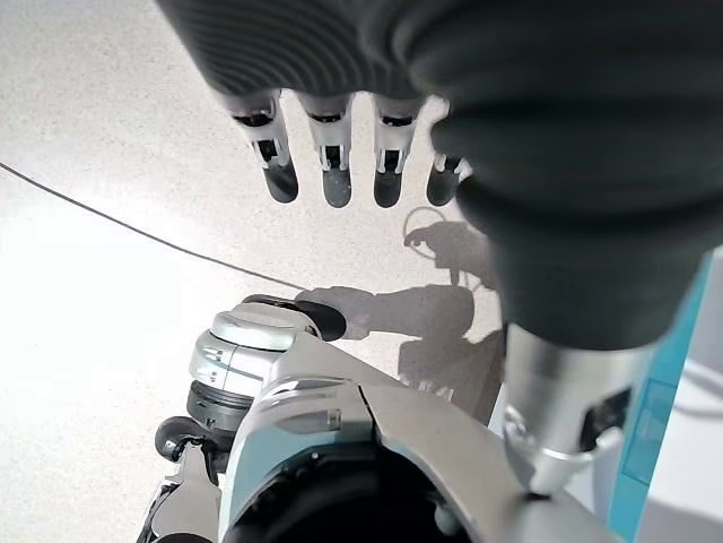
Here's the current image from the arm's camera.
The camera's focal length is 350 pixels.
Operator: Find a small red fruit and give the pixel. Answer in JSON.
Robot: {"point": null}
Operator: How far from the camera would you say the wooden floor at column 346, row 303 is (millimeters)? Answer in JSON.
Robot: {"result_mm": null}
Operator: Quick one: depth of the pale speckled floor at column 101, row 171 (millimeters)? Answer in JSON.
Robot: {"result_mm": 594}
Operator: How far away from the viewer does pixel column 66, row 71 sit (millimeters)? Answer in JSON.
Robot: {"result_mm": 580}
Operator: what is distance of pixel column 477, row 354 to the camera
Measure in millimeters. Answer in JSON.
Robot: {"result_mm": 778}
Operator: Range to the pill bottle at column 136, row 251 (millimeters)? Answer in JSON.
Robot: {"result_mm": null}
